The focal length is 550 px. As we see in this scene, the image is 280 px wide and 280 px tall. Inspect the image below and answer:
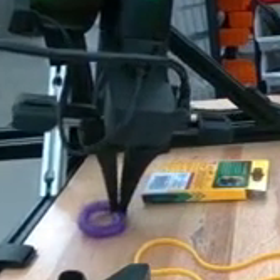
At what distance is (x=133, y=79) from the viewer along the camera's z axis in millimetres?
420

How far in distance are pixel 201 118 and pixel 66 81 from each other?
0.544ft

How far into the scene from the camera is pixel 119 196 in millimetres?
486

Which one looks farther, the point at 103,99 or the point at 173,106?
the point at 103,99

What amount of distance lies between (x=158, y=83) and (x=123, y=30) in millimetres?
47

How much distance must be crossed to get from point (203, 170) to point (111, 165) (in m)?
0.115

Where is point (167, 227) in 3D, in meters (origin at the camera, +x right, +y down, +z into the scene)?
(0.024, 0.076, 0.469)

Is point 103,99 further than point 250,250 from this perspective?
Yes

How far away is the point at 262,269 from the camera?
38.3 centimetres

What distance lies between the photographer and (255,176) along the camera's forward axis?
513mm

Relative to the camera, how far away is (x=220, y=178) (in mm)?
520

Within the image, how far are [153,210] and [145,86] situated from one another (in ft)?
0.453

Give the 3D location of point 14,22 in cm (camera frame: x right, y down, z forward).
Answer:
(-8.3, -7.8, 39.2)

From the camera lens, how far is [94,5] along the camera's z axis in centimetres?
41.2

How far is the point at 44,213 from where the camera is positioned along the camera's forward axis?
538 mm

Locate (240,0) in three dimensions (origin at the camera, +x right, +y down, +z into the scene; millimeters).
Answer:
(479, -649, 2568)

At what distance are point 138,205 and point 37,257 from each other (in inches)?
4.26

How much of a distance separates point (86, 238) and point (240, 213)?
0.136 metres

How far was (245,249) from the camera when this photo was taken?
0.414 metres

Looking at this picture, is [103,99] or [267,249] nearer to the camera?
[267,249]

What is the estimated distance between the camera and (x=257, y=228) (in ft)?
1.439
